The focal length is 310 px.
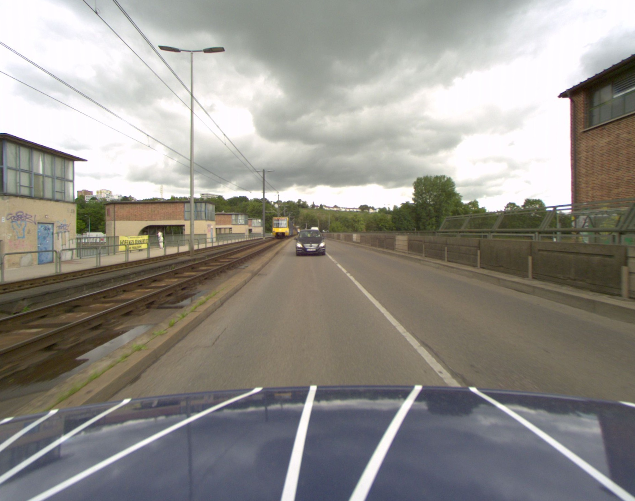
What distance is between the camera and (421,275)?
10.5 m

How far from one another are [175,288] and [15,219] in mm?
10016

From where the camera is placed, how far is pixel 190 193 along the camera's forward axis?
14313 millimetres

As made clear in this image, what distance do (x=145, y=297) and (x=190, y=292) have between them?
1112 mm

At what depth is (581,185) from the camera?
641 inches

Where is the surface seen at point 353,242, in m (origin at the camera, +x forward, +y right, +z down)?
(33.46, 3.80, -0.94)

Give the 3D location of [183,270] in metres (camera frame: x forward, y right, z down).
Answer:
(11.17, -4.83, 0.71)

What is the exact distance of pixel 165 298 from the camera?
6689 millimetres

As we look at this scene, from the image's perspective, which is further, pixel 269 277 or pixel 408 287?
pixel 269 277

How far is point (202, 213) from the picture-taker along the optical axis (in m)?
39.5

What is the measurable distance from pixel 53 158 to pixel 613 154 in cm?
2686

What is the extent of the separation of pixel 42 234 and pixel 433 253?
58.0ft

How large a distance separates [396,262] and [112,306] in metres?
11.3

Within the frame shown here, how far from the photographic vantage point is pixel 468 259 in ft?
33.0

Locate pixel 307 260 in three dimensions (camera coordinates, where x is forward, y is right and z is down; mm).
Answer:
(16913, -547, 485)

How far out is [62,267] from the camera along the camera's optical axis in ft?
46.8

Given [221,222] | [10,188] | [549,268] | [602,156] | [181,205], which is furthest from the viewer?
[221,222]

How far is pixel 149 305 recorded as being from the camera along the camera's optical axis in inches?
241

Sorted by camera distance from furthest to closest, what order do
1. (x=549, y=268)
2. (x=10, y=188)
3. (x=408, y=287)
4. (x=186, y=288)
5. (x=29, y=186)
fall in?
(x=29, y=186) > (x=10, y=188) > (x=408, y=287) > (x=186, y=288) > (x=549, y=268)

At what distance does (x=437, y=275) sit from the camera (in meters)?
10.5

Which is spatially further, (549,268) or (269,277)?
(269,277)

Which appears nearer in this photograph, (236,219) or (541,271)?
(541,271)

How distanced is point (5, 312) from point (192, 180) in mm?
9810
